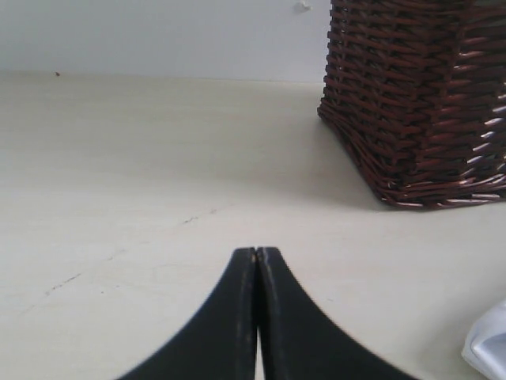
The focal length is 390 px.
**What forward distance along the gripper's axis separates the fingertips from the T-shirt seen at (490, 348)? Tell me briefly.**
Around 12.5 cm to go.

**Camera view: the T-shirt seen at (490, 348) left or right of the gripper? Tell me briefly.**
Right, no doubt.

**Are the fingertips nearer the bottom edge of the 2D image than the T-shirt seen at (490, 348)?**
No.

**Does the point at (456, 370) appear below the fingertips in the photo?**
Yes.

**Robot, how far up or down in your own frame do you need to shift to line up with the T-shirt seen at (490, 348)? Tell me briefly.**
Jog 15.1 cm down.

